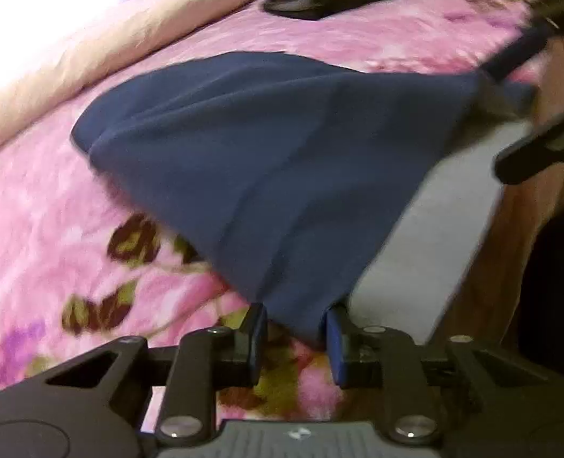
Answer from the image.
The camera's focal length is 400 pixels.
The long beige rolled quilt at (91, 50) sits 697 mm from the camera.
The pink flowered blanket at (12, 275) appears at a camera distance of 271 mm.
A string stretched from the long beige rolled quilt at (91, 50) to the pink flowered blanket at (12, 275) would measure 611 mm.
